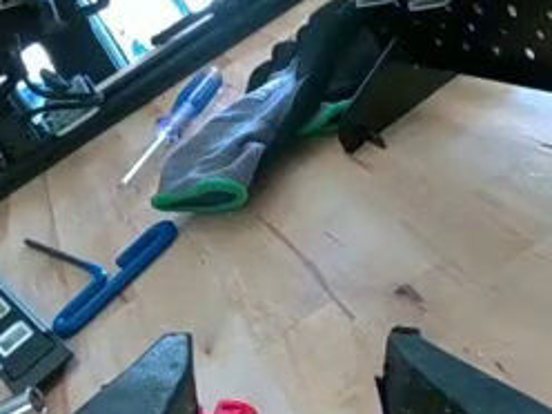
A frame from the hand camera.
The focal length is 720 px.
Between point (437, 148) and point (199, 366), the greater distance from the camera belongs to point (437, 148).
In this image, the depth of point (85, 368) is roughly 39.8cm.
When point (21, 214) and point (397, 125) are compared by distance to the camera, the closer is point (397, 125).
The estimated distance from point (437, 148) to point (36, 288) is 29.7cm.
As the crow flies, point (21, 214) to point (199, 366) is 37.2cm.
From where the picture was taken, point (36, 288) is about 51.2cm away.
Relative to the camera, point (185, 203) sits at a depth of 46.4cm.
